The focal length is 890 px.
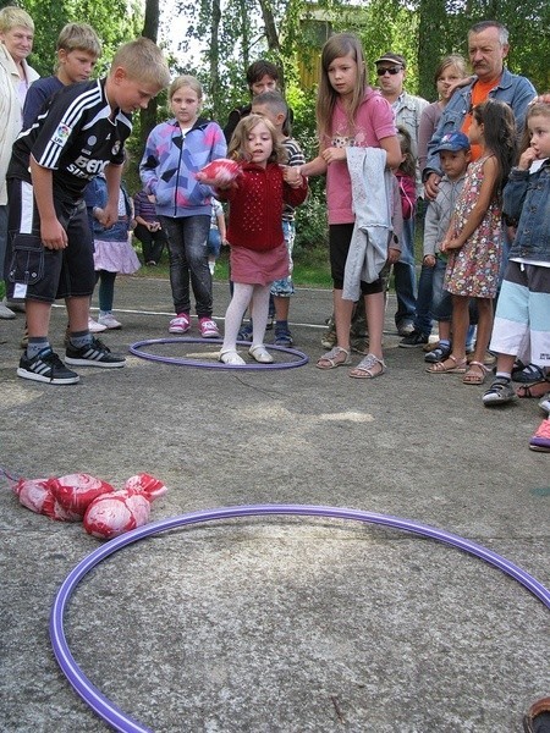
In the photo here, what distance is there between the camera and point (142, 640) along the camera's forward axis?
7.25ft

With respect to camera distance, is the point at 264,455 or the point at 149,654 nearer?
the point at 149,654

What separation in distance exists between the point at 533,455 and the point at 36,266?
9.19 feet

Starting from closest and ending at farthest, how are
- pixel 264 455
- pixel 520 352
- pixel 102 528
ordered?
pixel 102 528 → pixel 264 455 → pixel 520 352

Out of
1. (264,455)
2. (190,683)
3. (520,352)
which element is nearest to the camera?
(190,683)

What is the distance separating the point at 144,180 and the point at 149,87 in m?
2.13

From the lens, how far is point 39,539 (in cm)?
280

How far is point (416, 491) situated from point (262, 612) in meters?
1.25

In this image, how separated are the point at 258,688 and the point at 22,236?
3474 millimetres

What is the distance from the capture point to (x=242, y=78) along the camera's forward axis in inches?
694

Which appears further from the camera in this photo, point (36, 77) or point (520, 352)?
point (36, 77)

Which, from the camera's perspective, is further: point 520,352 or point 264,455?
point 520,352

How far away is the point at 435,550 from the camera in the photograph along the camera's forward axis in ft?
9.54

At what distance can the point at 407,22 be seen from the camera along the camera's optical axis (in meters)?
22.0

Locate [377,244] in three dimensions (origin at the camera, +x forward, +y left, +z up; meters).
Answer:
(5.54, -0.63, 0.75)

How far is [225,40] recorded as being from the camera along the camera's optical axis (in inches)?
725

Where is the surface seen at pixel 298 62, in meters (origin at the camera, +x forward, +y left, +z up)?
(22.80, -0.61, 7.76)

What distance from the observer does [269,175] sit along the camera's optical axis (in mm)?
5793

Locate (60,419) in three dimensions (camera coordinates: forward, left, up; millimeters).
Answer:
(4145, 996, -247)

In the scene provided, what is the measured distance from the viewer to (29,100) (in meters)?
5.63

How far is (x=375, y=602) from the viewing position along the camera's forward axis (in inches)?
98.1

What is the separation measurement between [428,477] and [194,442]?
102cm

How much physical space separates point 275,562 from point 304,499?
1.97 ft
